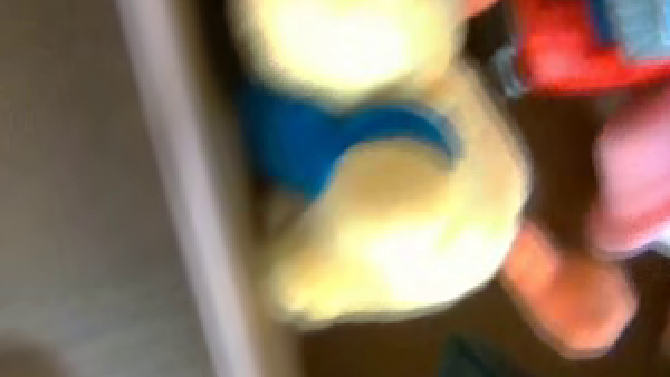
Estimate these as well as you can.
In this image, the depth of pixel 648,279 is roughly 25.6cm.
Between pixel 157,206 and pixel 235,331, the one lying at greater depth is pixel 157,206.
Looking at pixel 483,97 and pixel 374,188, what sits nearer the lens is pixel 374,188.
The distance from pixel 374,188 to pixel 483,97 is 4.9cm.
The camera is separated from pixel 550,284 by 21.4cm.
